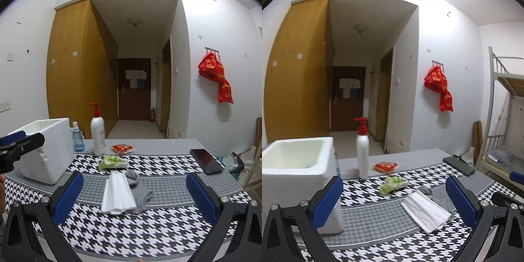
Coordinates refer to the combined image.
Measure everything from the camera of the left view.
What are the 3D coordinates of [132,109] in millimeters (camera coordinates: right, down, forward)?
(35, -694, 3998)

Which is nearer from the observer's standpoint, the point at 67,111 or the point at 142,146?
the point at 142,146

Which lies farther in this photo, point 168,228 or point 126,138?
point 126,138

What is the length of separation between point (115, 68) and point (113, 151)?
137.04 inches

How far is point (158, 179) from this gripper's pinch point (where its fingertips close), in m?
0.241

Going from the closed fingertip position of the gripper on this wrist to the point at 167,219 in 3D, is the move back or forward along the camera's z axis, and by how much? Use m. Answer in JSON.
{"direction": "forward", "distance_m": 0.074}

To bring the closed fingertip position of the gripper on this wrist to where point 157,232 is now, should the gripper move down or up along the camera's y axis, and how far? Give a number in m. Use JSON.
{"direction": "down", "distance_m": 0.151}

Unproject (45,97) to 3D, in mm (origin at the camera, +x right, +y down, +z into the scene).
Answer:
(-1214, -491, 1401)

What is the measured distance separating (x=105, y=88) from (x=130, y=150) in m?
2.324

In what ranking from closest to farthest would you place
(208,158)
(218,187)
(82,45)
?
(218,187) → (208,158) → (82,45)

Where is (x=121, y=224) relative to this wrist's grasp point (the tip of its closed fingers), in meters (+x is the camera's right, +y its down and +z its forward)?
(-0.025, 0.145, 0.068)

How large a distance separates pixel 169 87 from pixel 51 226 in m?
2.957

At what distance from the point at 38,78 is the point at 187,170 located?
1.845 metres

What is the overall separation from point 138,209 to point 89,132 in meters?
1.613

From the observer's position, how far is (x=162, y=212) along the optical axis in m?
0.220

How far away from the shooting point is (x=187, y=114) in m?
1.342

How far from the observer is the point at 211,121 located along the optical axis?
50.78 inches

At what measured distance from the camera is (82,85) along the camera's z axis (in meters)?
1.418

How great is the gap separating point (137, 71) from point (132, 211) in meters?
3.956

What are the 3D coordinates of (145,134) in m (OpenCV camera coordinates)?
(0.341, 0.081, 2.839)

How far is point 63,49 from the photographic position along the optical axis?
1.205 meters

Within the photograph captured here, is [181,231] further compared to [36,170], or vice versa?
[36,170]

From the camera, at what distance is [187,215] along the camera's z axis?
202 millimetres

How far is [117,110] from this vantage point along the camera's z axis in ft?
12.821

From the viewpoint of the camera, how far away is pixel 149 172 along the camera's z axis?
36.4 centimetres

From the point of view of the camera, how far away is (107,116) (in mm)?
2748

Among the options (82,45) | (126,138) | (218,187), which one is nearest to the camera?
(218,187)
